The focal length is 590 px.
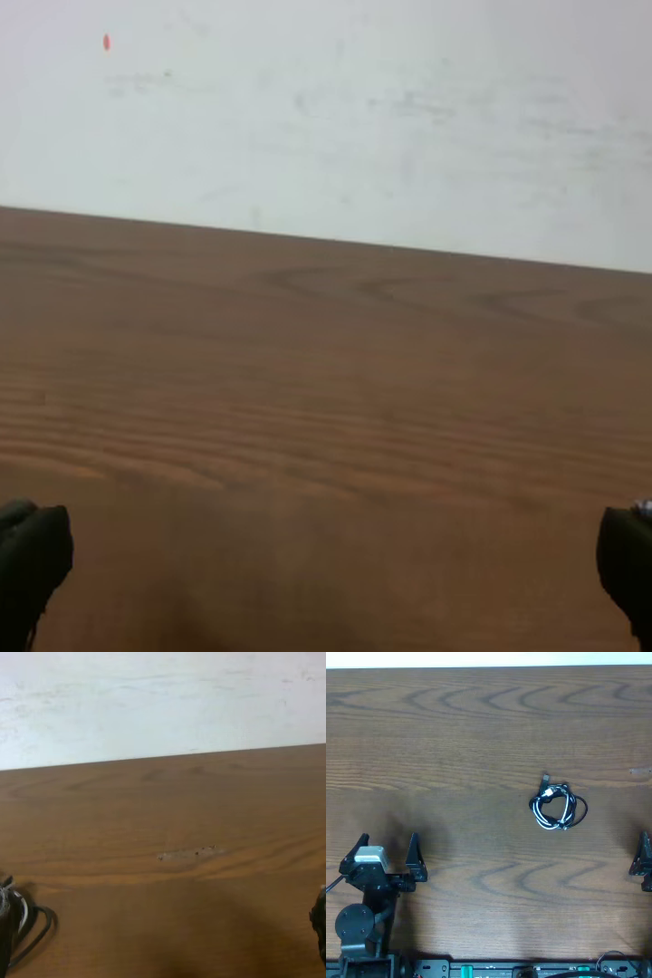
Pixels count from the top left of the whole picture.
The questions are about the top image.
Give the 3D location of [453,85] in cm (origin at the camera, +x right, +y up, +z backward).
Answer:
(11.9, 22.3, -54.4)

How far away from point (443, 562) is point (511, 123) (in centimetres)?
42.9

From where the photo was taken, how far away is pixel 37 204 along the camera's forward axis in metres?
0.60

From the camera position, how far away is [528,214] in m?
0.60

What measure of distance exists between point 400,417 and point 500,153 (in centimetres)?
32.0

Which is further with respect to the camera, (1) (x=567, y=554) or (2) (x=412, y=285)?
(2) (x=412, y=285)

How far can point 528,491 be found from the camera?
340 millimetres

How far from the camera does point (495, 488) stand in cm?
34.1

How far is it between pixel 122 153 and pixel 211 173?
0.09m

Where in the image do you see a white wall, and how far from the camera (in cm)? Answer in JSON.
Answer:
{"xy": [481, 109], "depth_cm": 55.4}

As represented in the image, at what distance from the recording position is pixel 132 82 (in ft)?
1.79

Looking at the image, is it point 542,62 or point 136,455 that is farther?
point 542,62

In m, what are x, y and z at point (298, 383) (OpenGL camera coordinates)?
(-0.019, -0.039, -0.407)

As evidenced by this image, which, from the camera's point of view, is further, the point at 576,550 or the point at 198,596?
the point at 576,550

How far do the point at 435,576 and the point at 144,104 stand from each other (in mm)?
484

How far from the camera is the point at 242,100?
21.79 inches

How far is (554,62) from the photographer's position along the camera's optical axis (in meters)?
0.53

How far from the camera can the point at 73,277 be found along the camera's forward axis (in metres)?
0.50
